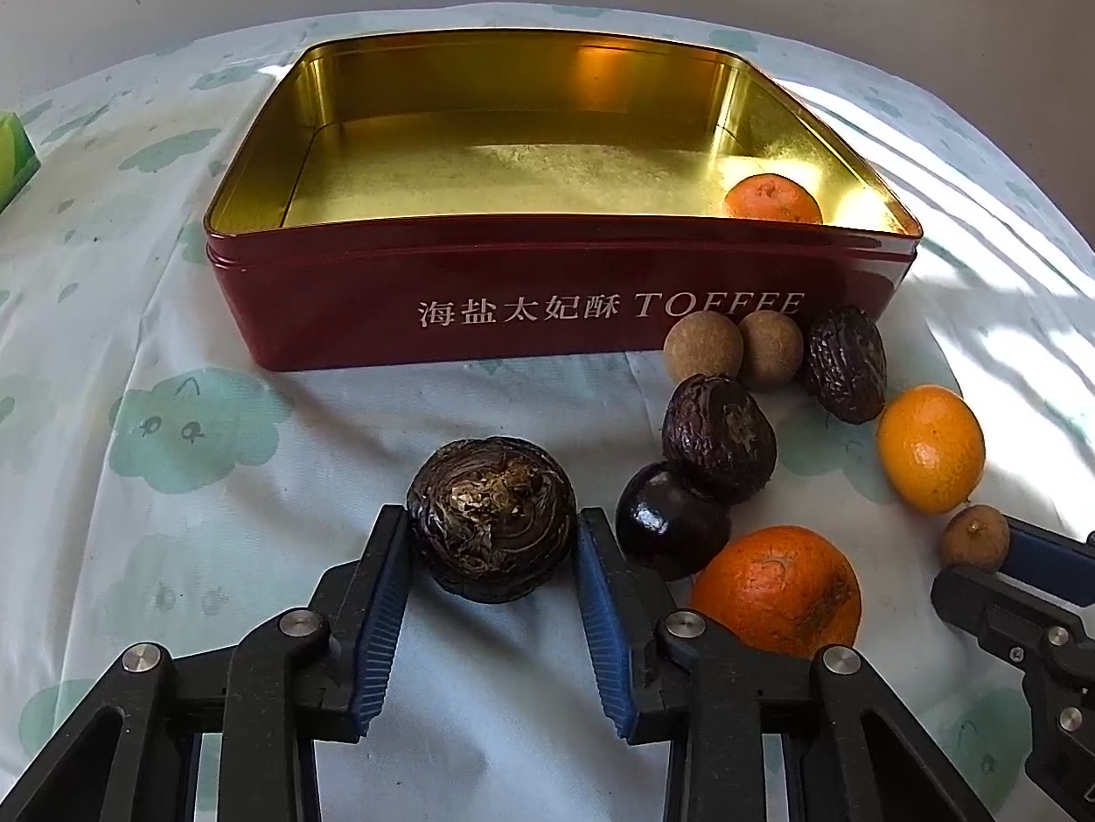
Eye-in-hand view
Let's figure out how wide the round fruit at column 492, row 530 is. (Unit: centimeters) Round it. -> approx. 3 centimeters
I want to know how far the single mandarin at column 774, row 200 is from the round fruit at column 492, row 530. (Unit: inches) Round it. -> approx. 6 inches
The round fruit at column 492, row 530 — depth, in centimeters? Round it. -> approx. 11 centimeters
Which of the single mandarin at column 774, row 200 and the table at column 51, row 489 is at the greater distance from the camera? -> the single mandarin
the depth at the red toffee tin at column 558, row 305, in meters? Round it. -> approx. 0.15 meters
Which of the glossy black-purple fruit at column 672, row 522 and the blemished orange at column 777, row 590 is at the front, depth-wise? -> the blemished orange
